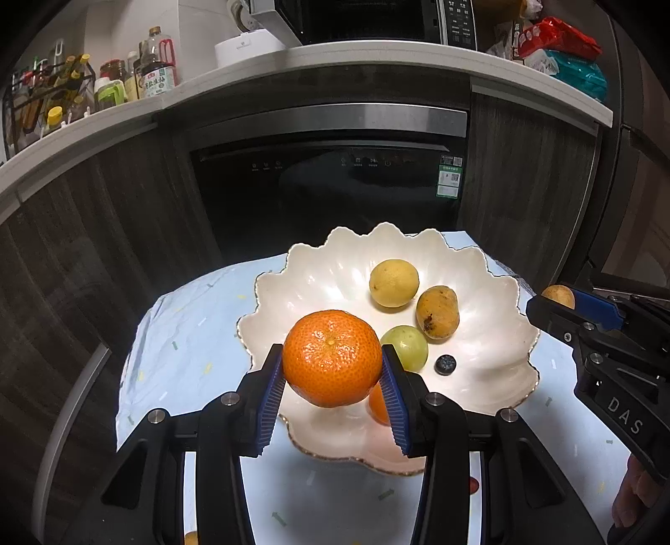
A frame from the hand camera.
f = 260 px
The green round fruit at (407, 347) sits 21.0 cm from the camera.
The z-distance from the camera to the dark blueberry at (445, 364) is 22.4 cm.
From where the picture was taken, the brownish-yellow mango at (438, 312) is about 24.2 cm away.
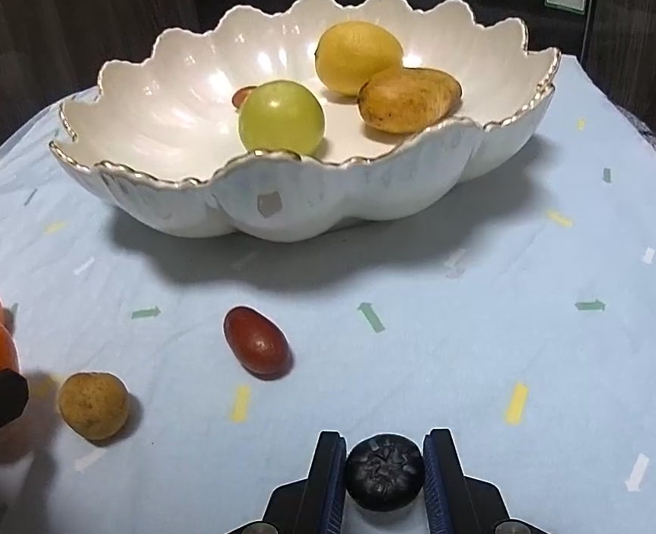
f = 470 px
The blueberry at (383, 474) sits 11.2 cm from the camera.
The z-distance from the camera to pixel (216, 520) is 12.8 cm.
From where the picture was taken, pixel (69, 361) is about 18.5 cm away.
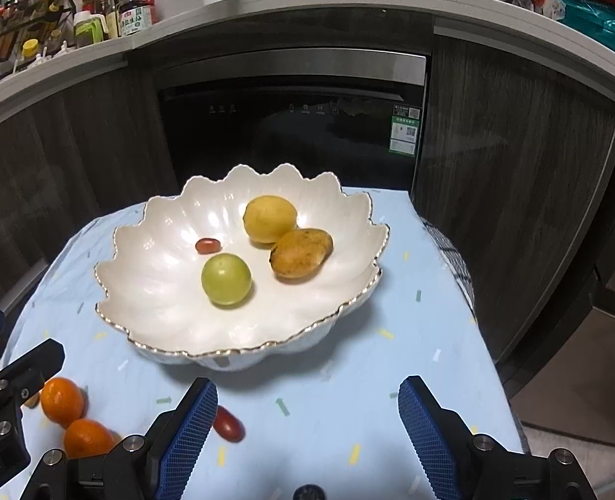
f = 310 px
The dark berry at (309, 499) sits 14.5 cm from the camera.
The z-distance from the camera to pixel (374, 143) is 49.3 cm.
From where the picture was taken, pixel (383, 69) is about 40.5 cm away.
